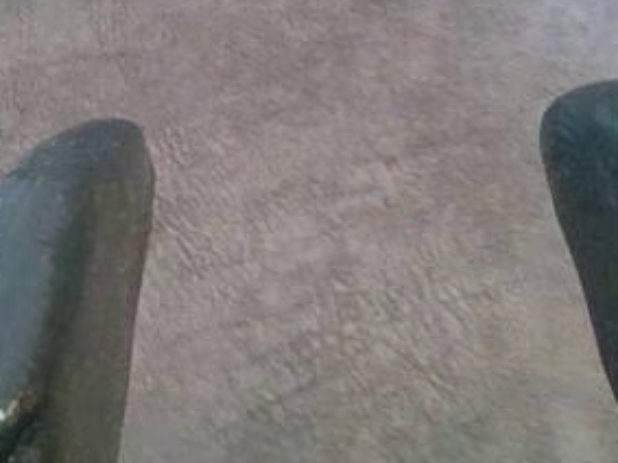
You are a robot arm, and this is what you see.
The depth of pixel [579, 101] is 9.5 cm.
The depth at pixel [105, 105] is 28.6 cm.
The straight-line distance between pixel [477, 193] and pixel [357, 204] is 3.9 cm.
From the viewpoint of this photo, pixel [477, 193] is 28.4 cm away.
In camera coordinates, pixel [472, 169] has a depth of 28.7 cm.
The distance from the camera to pixel [260, 184] is 27.7 cm.
The 3D distance between pixel [490, 363] and pixel [105, 105] comes to 14.5 cm.
Pixel [357, 204] sits 27.7 cm from the camera.
